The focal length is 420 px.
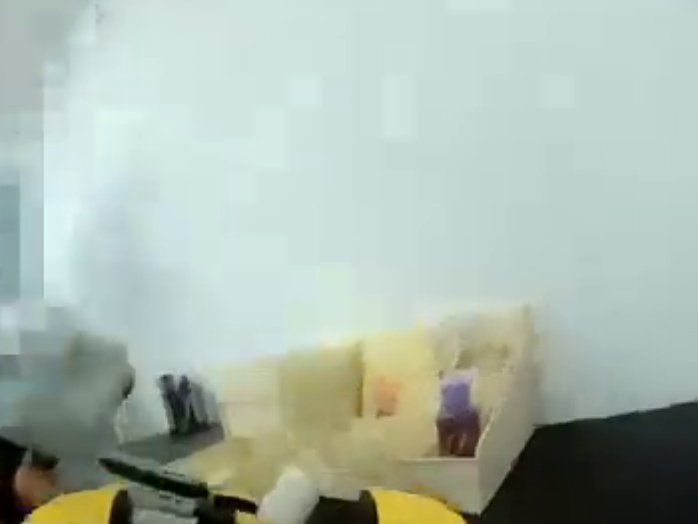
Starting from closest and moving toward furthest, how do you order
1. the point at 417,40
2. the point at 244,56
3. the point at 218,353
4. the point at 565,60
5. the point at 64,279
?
the point at 565,60, the point at 417,40, the point at 244,56, the point at 218,353, the point at 64,279

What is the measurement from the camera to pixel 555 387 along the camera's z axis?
0.459 m

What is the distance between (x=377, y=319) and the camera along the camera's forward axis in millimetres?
611

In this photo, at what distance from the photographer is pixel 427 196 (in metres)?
0.549

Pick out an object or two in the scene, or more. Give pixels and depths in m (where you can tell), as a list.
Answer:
- tabletop (695, 459)
- organizer (415, 389): 0.465 m

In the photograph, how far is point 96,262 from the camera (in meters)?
1.269

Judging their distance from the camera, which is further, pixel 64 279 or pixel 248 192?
pixel 64 279

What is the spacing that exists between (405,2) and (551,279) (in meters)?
0.415

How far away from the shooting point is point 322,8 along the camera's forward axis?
24.07 inches

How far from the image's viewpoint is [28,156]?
5.868 feet

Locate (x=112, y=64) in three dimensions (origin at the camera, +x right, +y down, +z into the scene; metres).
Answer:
(-0.715, -0.664, 1.100)

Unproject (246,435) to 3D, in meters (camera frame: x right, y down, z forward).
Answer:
(-0.123, 0.218, 0.488)

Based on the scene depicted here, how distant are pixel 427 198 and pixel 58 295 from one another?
183.6cm

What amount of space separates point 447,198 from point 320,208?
21.5 centimetres

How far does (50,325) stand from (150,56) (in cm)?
104.3

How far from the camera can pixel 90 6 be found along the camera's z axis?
4.075ft

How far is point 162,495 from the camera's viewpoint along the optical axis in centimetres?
17.8

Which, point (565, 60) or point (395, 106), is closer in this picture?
point (565, 60)
